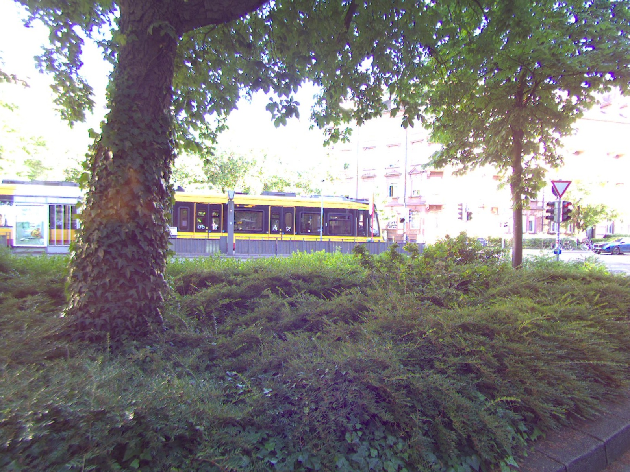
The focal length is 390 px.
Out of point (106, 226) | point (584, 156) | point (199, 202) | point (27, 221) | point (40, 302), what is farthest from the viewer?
point (584, 156)

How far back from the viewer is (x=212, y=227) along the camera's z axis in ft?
69.2

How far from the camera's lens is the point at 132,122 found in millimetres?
3298

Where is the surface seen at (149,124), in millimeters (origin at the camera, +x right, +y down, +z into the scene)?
(-1478, -956, 3387)

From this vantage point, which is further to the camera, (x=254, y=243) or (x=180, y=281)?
(x=254, y=243)

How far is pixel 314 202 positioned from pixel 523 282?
682 inches

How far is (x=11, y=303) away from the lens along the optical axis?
157 inches

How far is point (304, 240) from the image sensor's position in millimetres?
20459

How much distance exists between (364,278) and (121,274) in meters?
3.10

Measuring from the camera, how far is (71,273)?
312 cm

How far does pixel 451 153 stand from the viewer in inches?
491

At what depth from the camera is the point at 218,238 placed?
19219mm

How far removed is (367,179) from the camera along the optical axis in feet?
166

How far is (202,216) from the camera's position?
68.8 ft

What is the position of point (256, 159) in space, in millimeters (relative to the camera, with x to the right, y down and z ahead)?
(-5071, -6369, 33412)

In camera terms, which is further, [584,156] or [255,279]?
[584,156]

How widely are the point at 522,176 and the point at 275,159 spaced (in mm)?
31629

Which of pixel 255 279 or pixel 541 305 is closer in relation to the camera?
pixel 541 305

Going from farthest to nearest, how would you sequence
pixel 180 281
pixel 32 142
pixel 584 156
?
pixel 584 156 > pixel 32 142 > pixel 180 281

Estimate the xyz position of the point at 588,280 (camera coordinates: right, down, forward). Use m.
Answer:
(3.98, 0.63, 5.87)

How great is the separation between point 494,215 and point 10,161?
169 feet

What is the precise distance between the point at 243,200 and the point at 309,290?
669 inches

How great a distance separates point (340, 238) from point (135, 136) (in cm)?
1797
